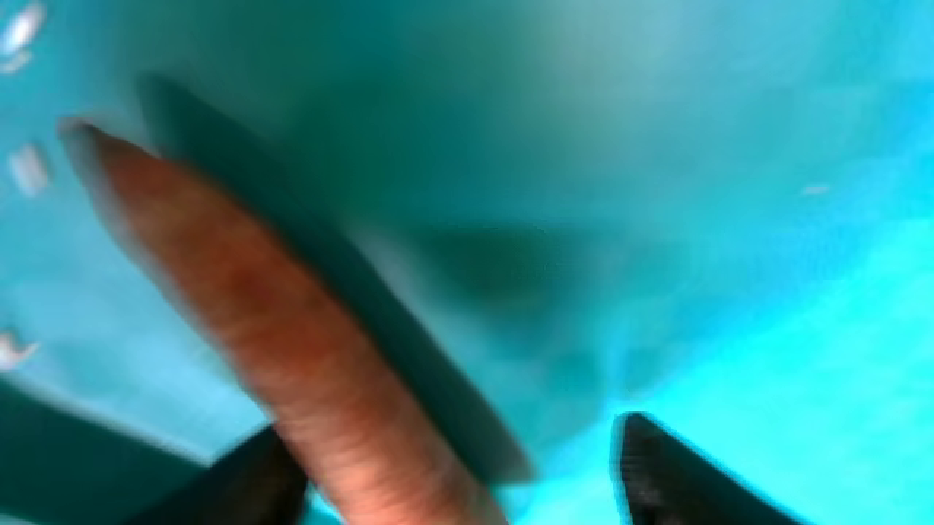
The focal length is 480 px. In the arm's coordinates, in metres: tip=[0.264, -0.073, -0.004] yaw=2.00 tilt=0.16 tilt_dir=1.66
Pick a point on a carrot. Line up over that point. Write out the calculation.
Carrot: pixel (371, 451)
Where the gripper would land: (459, 407)
Offset right in the image ≈ -0.017 m
Offset up in the image ≈ 0.012 m (measured in the arm's xy plane; from this camera angle, the point appears below the landing spot)
Image right, in the arm's axes = (cos(yaw), sin(yaw)) = (cos(2.00), sin(2.00)) = (-0.416, 0.909)
Image up, in the arm's axes = (-sin(yaw), cos(yaw)) = (-0.909, -0.416)
Move = offset right * image right + offset up * image up = -0.017 * (-0.416, 0.909) + 0.012 * (-0.909, -0.416) = (-0.004, -0.020) m
Target = tip + move = (0.264, -0.073) + (-0.004, -0.020) = (0.260, -0.093) m
Length of the move = sqrt((-0.004)^2 + (-0.020)^2) = 0.02040 m
Lined up before the move (within 0.02 m)? 0.02040 >= 0.02, so no
